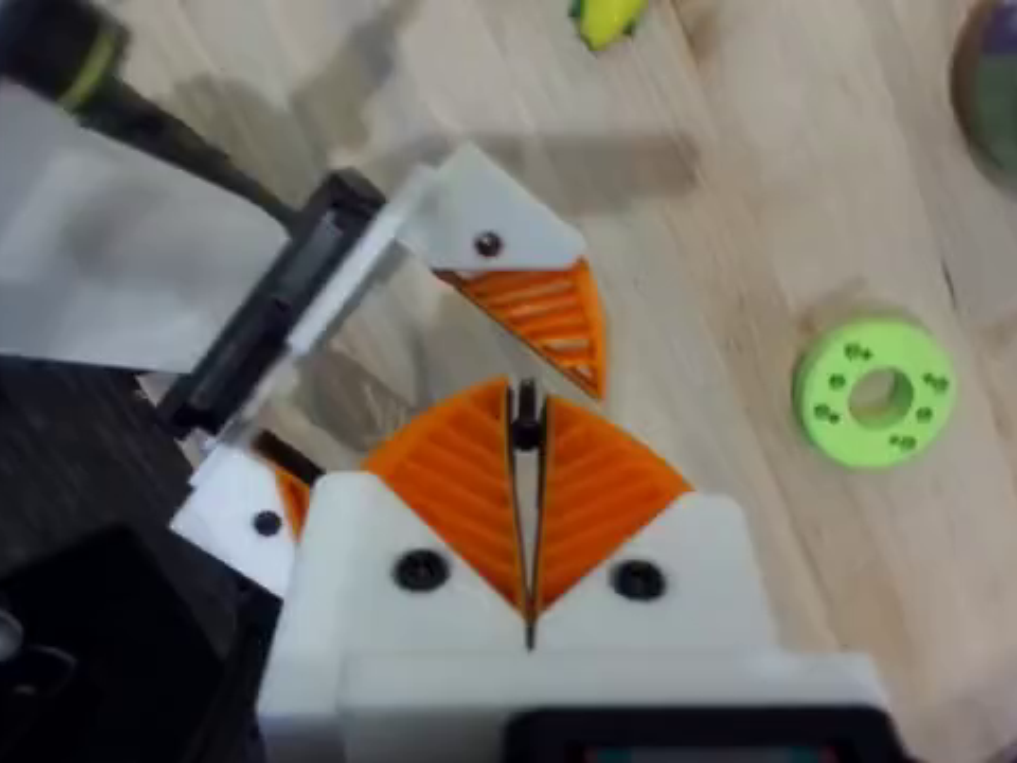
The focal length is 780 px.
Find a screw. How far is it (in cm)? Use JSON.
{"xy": [422, 569], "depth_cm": 14.3}
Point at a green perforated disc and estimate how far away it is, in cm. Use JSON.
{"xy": [873, 382], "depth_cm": 46.5}
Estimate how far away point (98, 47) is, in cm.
13.8
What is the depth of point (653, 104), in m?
0.421
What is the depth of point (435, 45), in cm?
40.9
